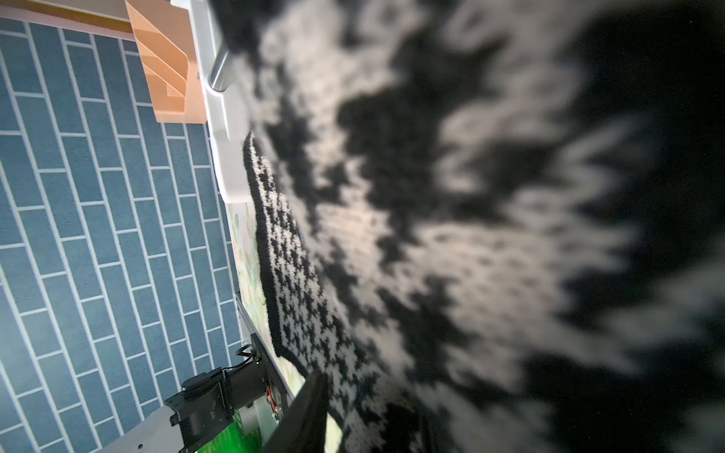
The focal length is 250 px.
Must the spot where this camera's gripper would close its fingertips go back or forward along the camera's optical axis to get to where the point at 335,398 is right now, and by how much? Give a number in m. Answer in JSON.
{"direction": "back", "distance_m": 0.022}

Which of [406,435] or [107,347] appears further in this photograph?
[107,347]

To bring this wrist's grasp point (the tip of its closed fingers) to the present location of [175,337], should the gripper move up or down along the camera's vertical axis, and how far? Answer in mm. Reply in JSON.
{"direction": "down", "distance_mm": 198}

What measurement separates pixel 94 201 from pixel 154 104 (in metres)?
0.236

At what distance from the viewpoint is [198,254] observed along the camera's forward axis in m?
0.647

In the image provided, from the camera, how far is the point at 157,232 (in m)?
0.592

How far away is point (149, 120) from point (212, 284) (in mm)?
381

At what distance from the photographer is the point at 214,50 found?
0.264 metres

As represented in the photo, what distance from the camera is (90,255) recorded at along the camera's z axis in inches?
20.96

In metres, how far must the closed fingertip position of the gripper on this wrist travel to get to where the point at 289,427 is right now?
0.042

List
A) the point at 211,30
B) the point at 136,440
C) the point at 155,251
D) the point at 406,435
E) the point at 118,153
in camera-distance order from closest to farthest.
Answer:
the point at 406,435 < the point at 211,30 < the point at 136,440 < the point at 118,153 < the point at 155,251

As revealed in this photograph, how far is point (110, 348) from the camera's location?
1.891 ft

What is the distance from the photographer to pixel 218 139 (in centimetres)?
27.4

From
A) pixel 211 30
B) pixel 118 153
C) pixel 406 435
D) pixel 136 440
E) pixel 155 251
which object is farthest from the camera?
pixel 155 251

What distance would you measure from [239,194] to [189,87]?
205mm

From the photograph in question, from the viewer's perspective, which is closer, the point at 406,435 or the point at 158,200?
the point at 406,435

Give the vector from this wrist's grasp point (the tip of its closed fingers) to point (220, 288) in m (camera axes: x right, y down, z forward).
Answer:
(-0.391, 0.090, 0.594)

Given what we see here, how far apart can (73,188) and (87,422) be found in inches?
19.19

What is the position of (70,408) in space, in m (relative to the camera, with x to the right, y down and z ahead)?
(-0.642, 0.355, 0.553)

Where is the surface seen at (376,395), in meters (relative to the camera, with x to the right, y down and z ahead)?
(0.003, 0.044, 0.073)

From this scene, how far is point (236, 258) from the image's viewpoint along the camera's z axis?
581 mm

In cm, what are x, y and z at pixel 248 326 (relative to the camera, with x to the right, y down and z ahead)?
(-28.0, 21.1, 61.4)

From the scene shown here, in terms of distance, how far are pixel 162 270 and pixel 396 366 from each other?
0.734 meters

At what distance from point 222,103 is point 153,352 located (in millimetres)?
652

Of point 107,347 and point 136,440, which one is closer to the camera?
point 136,440

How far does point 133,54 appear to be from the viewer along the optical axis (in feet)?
1.713

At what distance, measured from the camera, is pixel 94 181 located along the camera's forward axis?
51.8 centimetres
